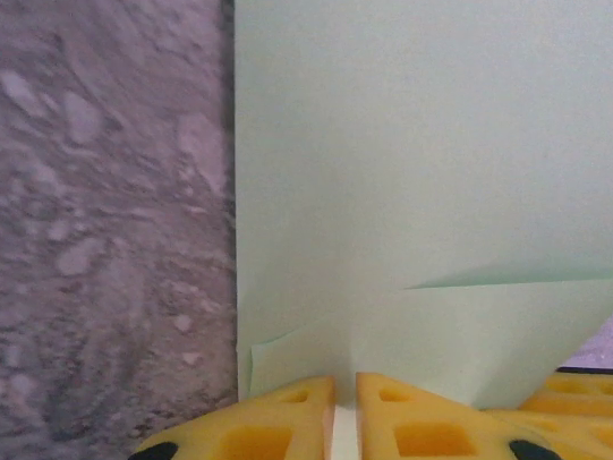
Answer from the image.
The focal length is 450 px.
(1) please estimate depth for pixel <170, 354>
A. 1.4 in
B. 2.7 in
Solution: B.
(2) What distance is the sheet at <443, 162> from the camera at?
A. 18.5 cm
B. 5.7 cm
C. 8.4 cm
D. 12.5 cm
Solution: C.
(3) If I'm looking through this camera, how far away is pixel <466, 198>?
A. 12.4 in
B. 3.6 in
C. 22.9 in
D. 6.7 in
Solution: B.
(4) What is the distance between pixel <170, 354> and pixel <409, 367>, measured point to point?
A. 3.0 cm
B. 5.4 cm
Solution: B.
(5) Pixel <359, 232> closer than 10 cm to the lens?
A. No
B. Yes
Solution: B.
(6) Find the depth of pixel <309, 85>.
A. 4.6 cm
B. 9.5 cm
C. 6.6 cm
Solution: C.
